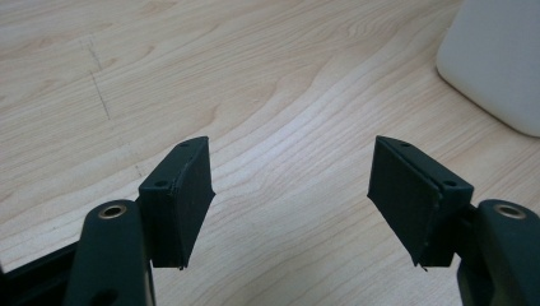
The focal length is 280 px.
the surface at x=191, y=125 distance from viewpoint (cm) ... 19.0
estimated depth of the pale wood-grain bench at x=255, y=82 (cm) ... 21.6
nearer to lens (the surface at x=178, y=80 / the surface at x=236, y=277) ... surface at x=236, y=277
